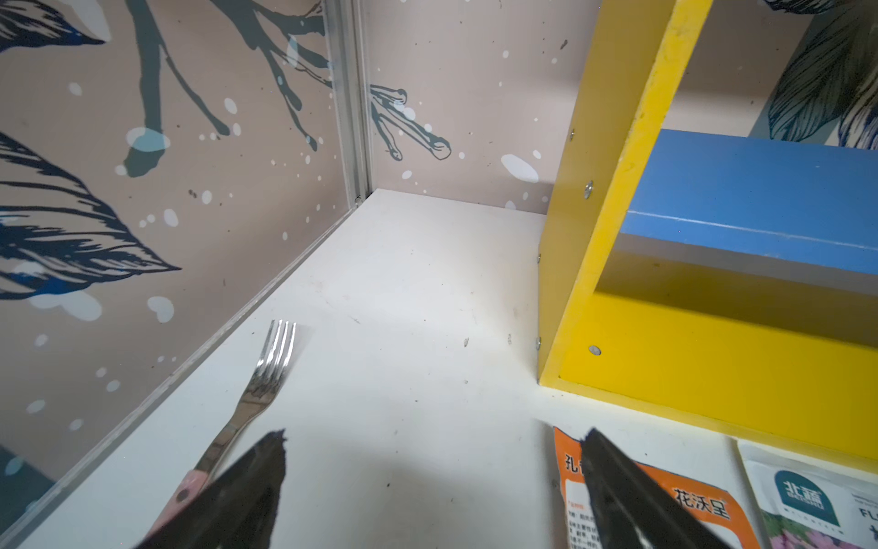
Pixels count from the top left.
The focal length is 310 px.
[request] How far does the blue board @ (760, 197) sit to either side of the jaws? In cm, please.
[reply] Maybe 18.1 cm right.
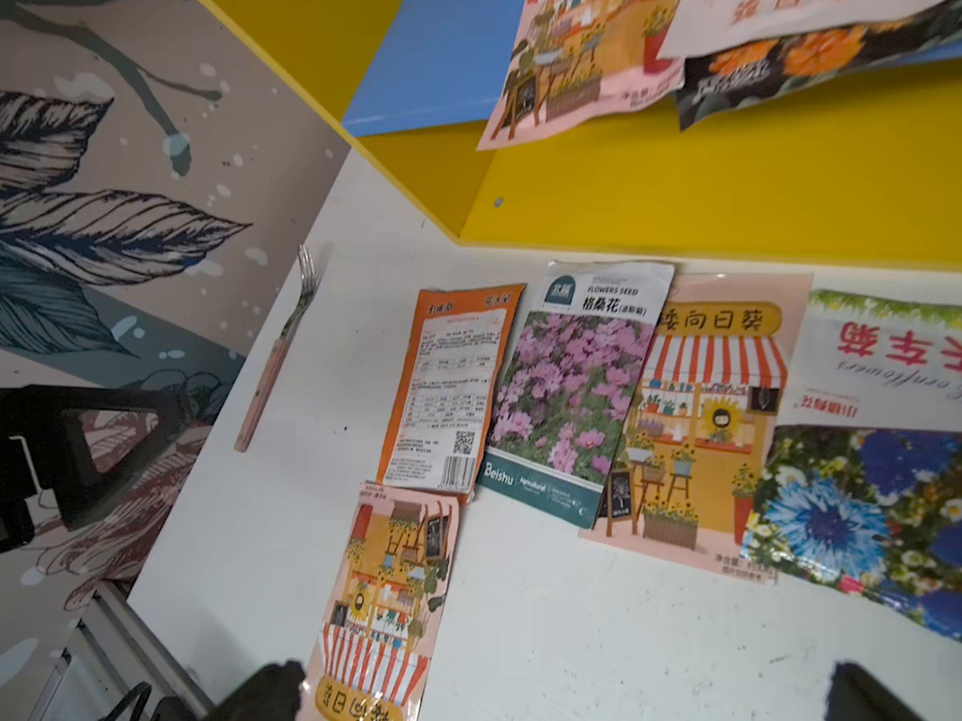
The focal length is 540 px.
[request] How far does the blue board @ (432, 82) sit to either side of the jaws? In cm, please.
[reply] Maybe 8.0 cm left.
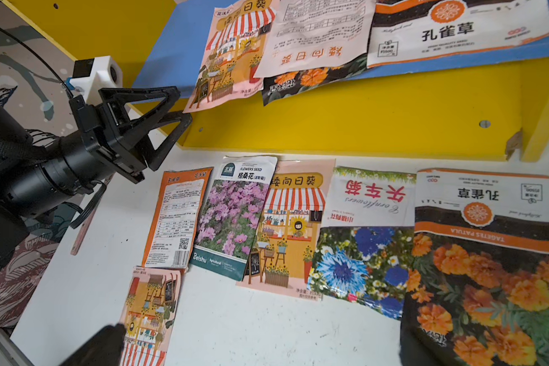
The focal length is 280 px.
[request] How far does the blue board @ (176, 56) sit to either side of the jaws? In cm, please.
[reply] Maybe 12.6 cm left.
